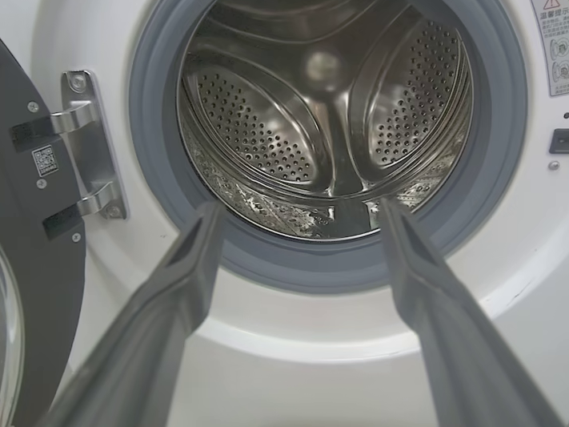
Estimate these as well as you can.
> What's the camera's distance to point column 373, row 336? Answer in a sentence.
It's roughly 0.452 m from the lens.
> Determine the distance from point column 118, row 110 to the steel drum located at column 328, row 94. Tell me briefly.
Roughly 0.444 m.
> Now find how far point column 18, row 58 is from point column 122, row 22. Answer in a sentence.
The distance is about 0.088 m.
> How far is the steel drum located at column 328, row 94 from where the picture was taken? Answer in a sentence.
It's roughly 0.712 m from the lens.
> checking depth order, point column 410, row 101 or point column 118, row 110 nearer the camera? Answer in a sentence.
Point column 118, row 110 is closer.
